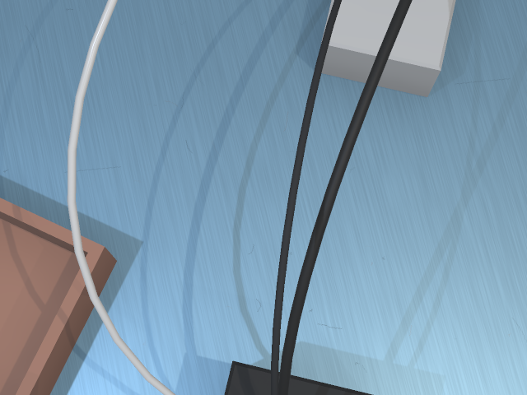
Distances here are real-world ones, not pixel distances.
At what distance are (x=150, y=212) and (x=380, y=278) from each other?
0.523ft

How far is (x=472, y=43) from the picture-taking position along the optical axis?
71.8 centimetres

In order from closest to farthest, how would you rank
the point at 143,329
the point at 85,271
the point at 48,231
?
the point at 85,271, the point at 48,231, the point at 143,329

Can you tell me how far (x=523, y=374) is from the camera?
26.33 inches

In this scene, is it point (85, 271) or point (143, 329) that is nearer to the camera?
point (85, 271)

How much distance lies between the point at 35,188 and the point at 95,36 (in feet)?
0.85

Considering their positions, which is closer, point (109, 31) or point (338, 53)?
point (338, 53)

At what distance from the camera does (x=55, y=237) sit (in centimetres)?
63.1

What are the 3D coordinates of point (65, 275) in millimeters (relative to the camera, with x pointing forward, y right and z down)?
(679, -130, 51)

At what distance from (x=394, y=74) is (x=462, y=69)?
0.06 metres

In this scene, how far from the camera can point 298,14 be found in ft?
2.37

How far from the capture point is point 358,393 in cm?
55.9

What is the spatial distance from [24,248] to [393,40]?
1.084 feet

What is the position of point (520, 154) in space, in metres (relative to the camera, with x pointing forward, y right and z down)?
(0.701, 0.174, -0.029)

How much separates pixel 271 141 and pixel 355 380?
170mm

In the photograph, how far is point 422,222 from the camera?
27.18 inches

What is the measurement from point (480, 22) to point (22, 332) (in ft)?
1.24

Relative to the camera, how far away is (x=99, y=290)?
2.198ft

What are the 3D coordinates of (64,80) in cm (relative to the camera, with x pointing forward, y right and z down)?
(71.1, -13.7, -8.1)

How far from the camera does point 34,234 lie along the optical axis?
2.233 ft

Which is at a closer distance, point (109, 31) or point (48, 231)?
point (48, 231)

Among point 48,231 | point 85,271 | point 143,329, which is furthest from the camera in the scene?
point 143,329

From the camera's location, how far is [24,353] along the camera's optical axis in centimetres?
66.8
